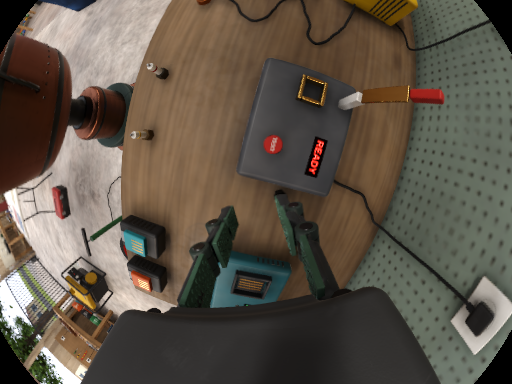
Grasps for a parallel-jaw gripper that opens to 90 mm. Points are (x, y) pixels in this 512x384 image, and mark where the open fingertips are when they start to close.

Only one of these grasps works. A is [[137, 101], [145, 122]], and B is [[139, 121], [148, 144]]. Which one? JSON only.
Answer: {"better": "B", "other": "misses"}

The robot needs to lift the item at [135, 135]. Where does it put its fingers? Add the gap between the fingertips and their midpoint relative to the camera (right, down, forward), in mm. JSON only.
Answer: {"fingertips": [[133, 146], [150, 123]], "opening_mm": 59, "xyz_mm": [-216, -107, 271]}

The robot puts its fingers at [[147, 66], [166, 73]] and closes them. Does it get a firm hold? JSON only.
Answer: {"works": true}

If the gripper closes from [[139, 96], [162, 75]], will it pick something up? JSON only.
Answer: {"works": false, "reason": "misses"}

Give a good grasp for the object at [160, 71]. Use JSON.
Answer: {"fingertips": [[145, 80], [168, 59]]}

